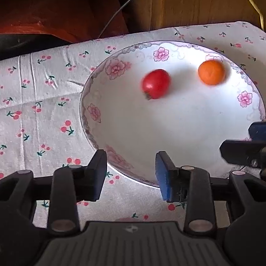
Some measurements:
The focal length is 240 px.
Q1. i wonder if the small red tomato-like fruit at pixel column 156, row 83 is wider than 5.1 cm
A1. no

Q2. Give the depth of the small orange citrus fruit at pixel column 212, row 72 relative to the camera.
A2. about 24.9 cm

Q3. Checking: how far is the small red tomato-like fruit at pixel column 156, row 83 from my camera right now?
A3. about 24.5 cm

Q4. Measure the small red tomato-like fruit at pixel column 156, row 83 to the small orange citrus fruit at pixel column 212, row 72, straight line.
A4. about 6.6 cm

